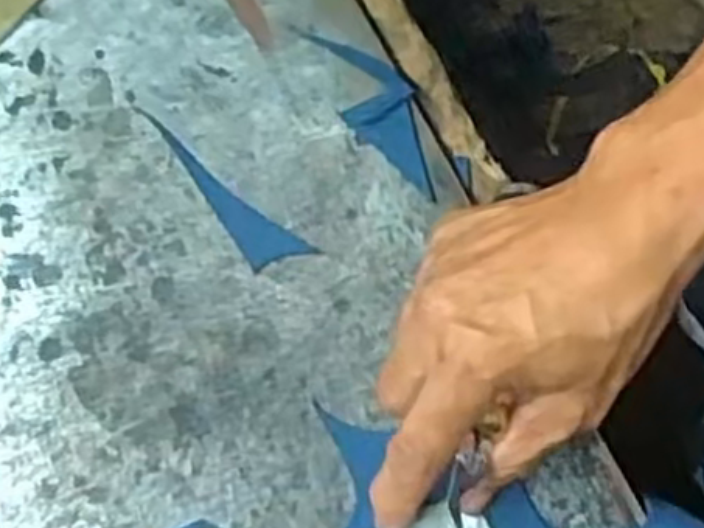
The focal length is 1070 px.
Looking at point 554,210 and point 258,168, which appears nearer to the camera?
point 554,210

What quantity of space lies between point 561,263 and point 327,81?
0.17 meters

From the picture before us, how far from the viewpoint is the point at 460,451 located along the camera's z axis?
0.38 metres

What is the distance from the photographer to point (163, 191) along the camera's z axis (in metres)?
0.47

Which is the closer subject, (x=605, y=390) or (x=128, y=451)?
(x=605, y=390)

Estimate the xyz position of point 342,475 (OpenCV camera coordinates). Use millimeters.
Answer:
(-4, 83, 424)

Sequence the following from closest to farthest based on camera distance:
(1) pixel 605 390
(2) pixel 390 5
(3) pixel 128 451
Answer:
(1) pixel 605 390 → (3) pixel 128 451 → (2) pixel 390 5

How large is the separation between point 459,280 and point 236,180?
138mm

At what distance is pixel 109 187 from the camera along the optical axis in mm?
472

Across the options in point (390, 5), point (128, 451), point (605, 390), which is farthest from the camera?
point (390, 5)

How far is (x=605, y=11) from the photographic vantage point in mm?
1592

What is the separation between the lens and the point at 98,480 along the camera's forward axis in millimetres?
428

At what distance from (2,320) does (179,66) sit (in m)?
0.14

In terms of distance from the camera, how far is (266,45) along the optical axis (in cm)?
49.0

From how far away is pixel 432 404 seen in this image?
0.37m

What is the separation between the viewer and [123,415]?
0.44 m

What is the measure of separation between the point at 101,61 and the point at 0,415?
0.546 feet

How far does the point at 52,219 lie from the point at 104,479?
0.383ft

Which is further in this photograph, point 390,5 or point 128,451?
point 390,5

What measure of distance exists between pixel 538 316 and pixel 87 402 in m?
0.19

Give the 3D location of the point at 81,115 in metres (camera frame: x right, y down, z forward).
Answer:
(-0.123, -0.068, 0.484)

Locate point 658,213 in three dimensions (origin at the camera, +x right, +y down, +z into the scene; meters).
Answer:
(0.102, -0.017, 0.356)

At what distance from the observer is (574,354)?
357mm
